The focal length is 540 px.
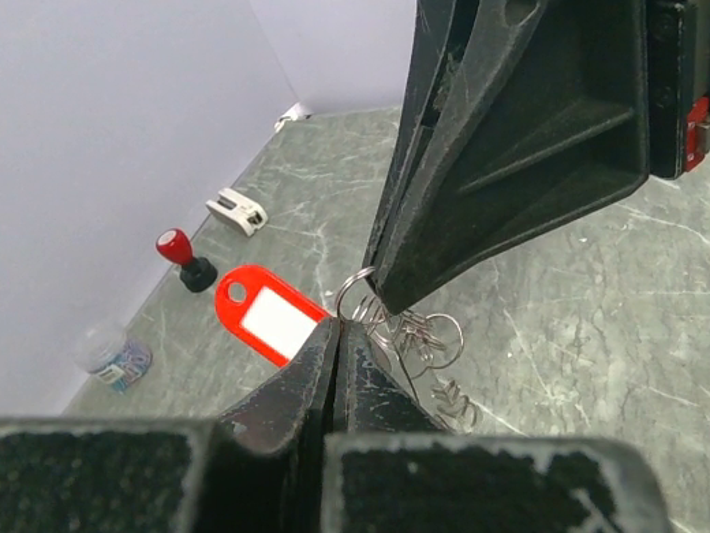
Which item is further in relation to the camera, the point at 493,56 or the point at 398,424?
the point at 493,56

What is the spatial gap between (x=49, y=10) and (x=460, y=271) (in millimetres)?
617

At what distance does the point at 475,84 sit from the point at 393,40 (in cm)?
69.9

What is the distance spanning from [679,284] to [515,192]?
0.338m

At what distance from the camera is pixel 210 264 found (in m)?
0.657

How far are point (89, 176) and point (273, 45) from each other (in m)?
0.378

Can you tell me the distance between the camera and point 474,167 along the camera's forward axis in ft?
0.439

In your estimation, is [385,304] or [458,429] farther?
[458,429]

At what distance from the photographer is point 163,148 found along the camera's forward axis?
70.7 centimetres

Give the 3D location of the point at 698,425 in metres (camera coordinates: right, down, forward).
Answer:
(0.221, 0.103, 0.336)

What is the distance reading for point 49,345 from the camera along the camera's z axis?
598mm

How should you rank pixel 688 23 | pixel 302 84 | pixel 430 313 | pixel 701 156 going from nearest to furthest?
pixel 688 23 < pixel 701 156 < pixel 430 313 < pixel 302 84

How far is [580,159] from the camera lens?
0.149m

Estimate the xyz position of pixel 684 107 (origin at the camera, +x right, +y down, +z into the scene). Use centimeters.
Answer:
(7.9, -3.8, 12.6)

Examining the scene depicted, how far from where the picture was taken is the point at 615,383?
376 mm

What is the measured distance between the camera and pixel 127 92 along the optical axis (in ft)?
2.159

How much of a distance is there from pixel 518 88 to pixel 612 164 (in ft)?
0.134

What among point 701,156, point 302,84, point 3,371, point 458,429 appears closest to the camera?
point 701,156

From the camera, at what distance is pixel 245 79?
2.691ft

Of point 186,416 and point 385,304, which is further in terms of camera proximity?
point 186,416

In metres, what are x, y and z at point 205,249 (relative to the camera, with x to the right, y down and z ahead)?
(-0.195, -0.022, 0.703)

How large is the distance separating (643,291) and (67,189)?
59.4cm

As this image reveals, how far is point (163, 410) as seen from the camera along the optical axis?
531 millimetres
